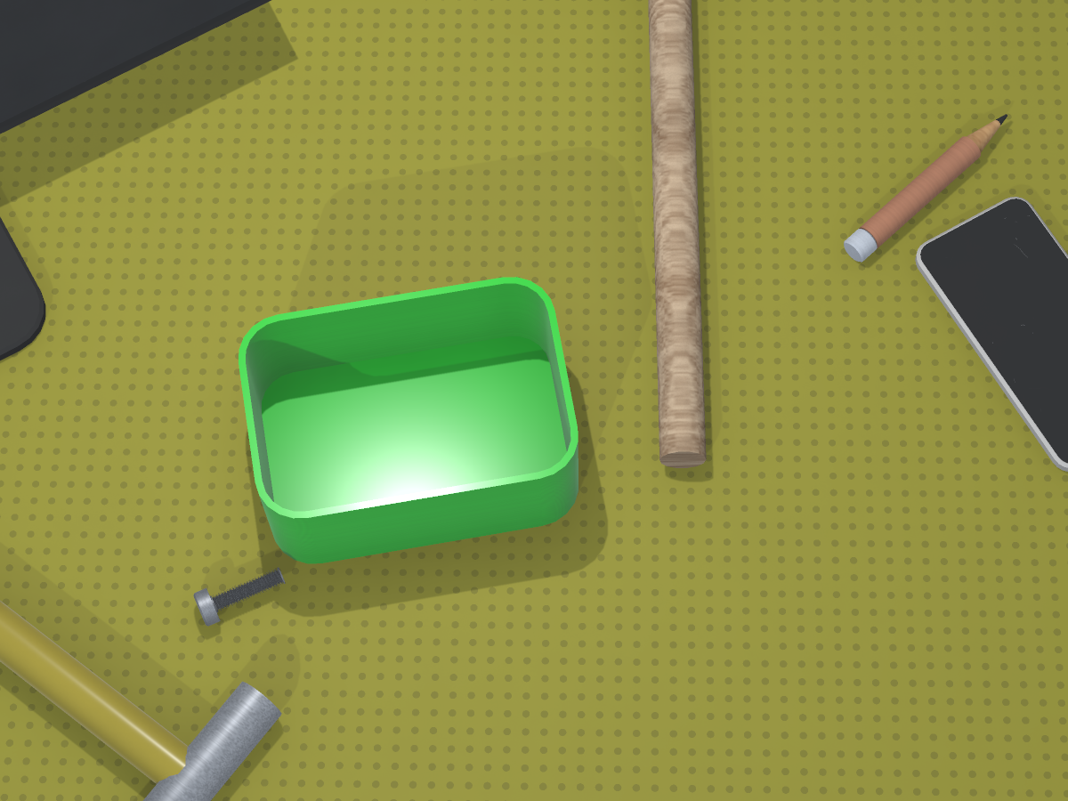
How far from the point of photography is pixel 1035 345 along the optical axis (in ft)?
4.53

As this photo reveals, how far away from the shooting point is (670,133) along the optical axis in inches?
55.79

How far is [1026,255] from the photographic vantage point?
140.3cm

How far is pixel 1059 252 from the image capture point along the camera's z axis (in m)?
1.40

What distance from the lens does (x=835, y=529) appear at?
1352 millimetres

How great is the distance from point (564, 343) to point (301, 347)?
0.15m

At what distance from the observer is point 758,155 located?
1.44 meters

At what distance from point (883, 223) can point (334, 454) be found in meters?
0.33

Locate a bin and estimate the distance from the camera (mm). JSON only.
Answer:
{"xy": [410, 419], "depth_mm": 1378}

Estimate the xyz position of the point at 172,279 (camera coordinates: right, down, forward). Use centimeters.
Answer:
(-20.3, -6.8, 141.7)

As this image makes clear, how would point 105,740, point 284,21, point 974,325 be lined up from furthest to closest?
point 284,21, point 974,325, point 105,740

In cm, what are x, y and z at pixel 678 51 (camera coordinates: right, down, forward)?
(8.2, -19.9, 143.7)

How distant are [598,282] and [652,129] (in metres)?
0.09

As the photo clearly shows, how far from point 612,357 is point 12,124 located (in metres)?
0.35

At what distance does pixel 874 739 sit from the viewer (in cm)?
130.8

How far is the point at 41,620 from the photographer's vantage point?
1.34 metres

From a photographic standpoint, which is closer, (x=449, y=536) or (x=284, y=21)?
(x=449, y=536)
